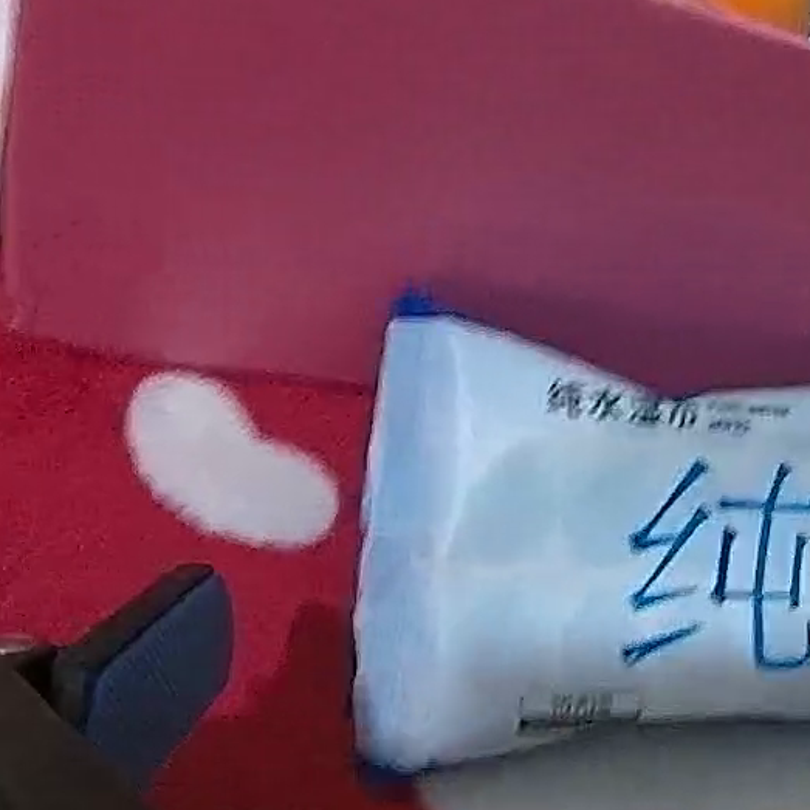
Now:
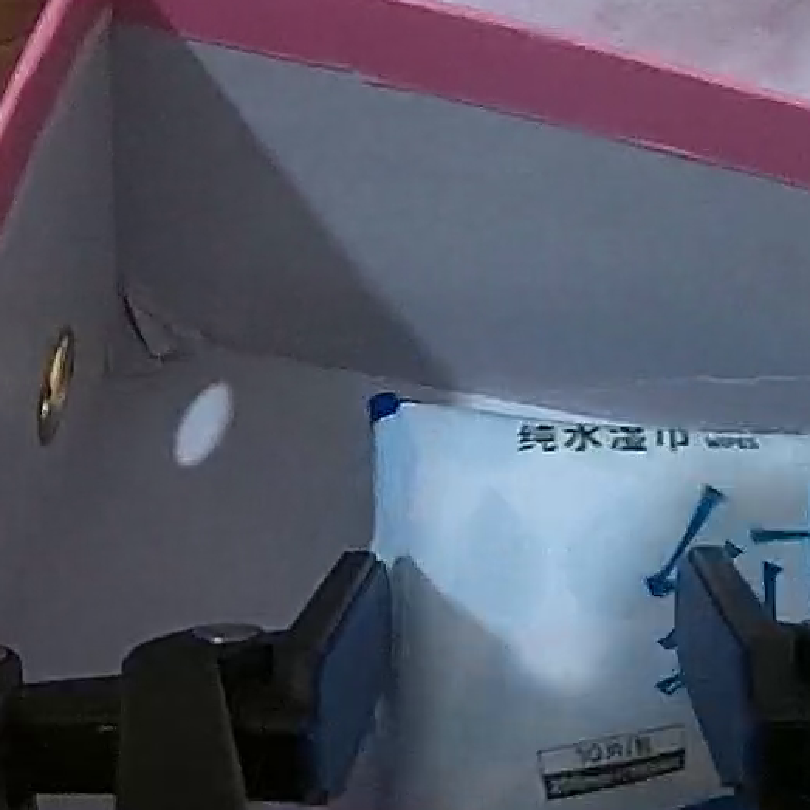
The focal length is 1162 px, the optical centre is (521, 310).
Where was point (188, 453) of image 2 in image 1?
out of view
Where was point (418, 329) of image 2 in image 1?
out of view
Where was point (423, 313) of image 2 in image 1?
out of view
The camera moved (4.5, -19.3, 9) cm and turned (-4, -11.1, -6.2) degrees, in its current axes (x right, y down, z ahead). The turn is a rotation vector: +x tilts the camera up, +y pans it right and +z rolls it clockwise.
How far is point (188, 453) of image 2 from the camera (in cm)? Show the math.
Same point in image 1: out of view, so can't triangulate
Estimated depth ≈ 21.0 cm
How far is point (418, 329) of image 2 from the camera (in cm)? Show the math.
Same point in image 1: out of view, so can't triangulate
Estimated depth ≈ 20.5 cm
